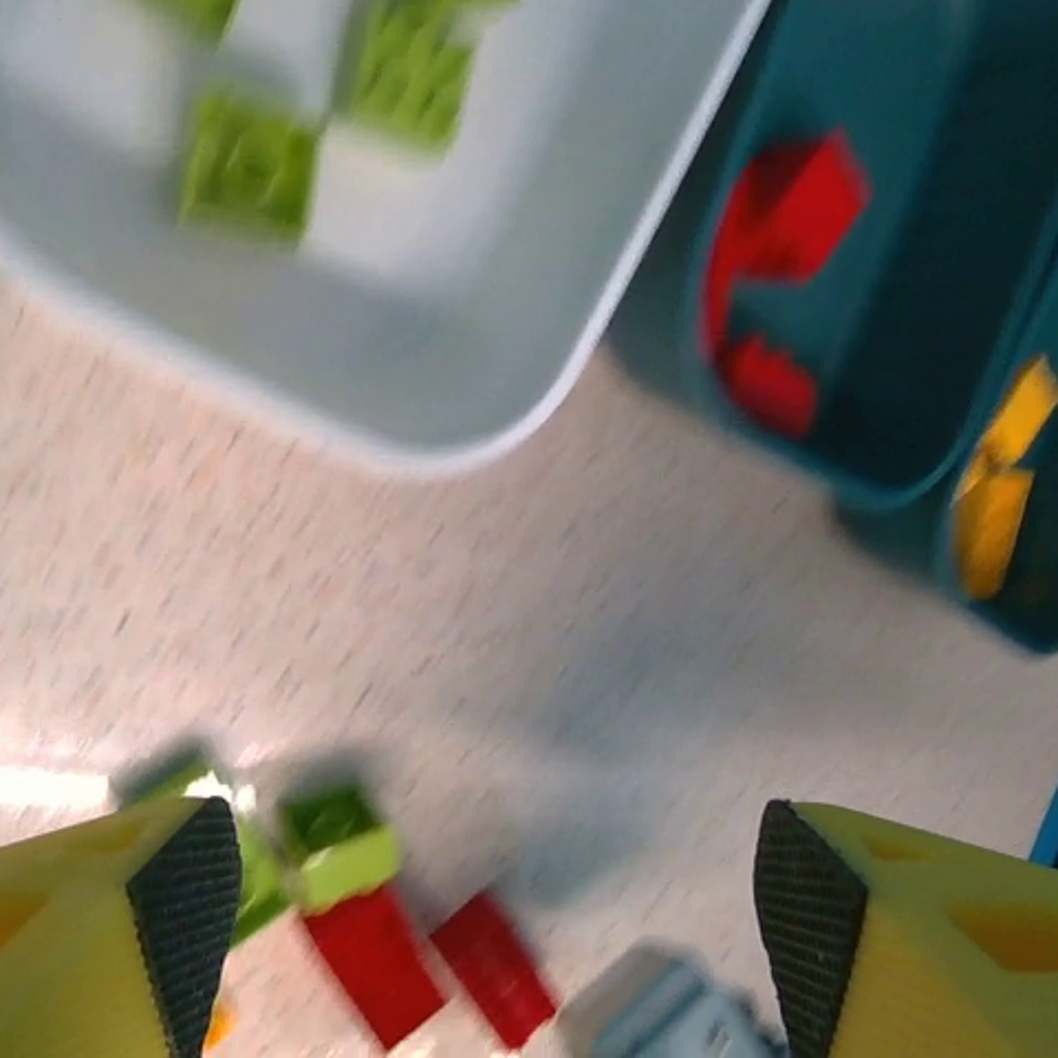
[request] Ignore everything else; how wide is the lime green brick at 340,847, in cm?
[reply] 3.2
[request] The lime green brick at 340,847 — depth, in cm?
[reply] 27.1
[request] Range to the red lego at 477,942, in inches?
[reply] 13.1
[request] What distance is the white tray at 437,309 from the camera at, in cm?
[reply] 27.3
